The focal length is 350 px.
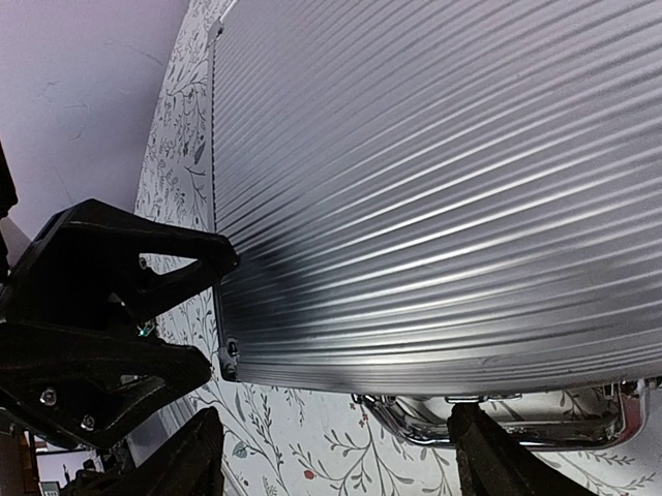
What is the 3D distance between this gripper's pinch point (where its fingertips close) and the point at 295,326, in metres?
0.033

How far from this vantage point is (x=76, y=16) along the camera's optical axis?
1.322 feet

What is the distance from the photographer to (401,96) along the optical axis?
80 millimetres

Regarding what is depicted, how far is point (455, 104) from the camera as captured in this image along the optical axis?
2.73 inches

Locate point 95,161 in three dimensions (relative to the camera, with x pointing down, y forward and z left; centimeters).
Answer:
(-15.7, 54.0, 44.0)

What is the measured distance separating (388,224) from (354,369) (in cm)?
3.8

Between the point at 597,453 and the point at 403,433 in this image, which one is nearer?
the point at 597,453

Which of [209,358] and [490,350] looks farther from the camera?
[209,358]

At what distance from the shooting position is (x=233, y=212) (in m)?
0.141

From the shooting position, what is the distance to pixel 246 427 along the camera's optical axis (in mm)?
251

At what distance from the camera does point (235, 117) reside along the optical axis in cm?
14.5

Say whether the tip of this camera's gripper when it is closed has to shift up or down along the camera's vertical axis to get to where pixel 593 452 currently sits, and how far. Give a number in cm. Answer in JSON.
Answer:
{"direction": "down", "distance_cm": 2.0}

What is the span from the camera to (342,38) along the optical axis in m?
0.097

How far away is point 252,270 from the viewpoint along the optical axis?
0.127 metres

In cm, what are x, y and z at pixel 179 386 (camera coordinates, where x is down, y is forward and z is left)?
(4.3, 9.6, 4.7)

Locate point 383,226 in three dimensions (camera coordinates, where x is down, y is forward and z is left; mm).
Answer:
(-5, 83, -12)

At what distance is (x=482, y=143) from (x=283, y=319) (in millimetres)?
79

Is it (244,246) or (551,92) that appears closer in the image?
(551,92)

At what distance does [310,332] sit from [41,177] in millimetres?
660

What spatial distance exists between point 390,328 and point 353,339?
0.013 meters

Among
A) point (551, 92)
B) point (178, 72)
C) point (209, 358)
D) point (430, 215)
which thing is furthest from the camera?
point (178, 72)

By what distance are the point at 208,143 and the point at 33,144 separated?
1.833 ft

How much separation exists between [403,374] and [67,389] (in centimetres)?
11.5

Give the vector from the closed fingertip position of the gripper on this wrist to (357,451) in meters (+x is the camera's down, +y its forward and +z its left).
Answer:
(0.057, 0.073, -0.012)

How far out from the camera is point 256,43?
0.137m

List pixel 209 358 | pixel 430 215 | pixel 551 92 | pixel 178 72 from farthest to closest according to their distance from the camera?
pixel 178 72 > pixel 209 358 > pixel 430 215 > pixel 551 92

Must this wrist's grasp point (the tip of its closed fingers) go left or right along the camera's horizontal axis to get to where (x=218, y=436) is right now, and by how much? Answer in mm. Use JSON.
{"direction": "left", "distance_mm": 35}
